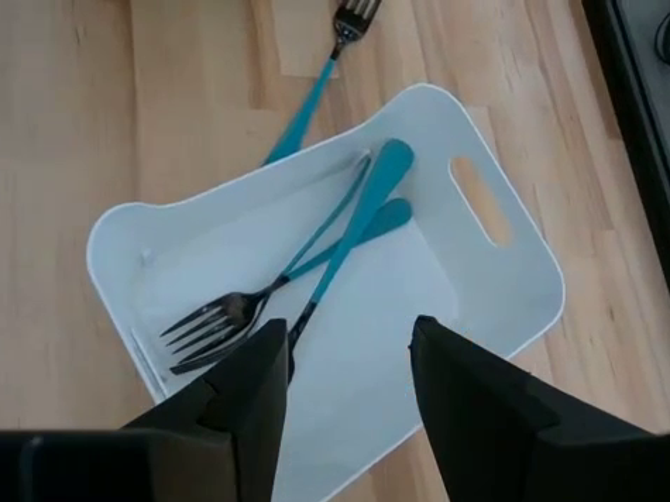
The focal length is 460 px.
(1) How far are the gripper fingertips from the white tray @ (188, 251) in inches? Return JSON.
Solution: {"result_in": 6.6}
